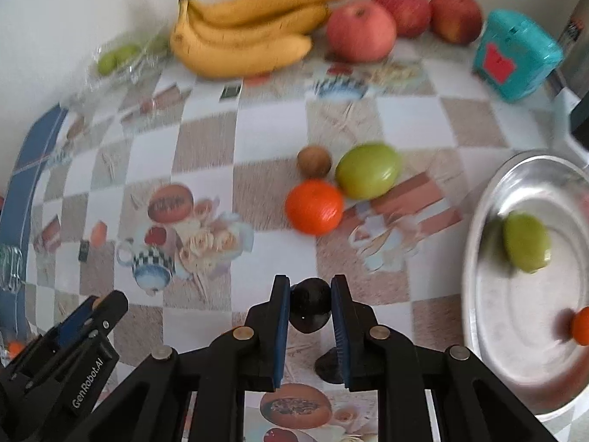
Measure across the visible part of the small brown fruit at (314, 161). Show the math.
True span ≈ 2.6 cm
Edges: (296, 162), (332, 161)
Apparent span = √((332 − 296)² + (162 − 161)²) = 36 px
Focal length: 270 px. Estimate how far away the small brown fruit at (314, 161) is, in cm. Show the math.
Distance = focal length × true span ÷ apparent span = 270 × 2.6 ÷ 36 = 19.5 cm
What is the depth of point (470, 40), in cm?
23.3
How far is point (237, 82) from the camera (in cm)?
25.4
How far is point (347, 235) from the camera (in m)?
0.192
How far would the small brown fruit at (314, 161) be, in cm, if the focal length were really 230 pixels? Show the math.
Distance = focal length × true span ÷ apparent span = 230 × 2.6 ÷ 36 = 16.6 cm
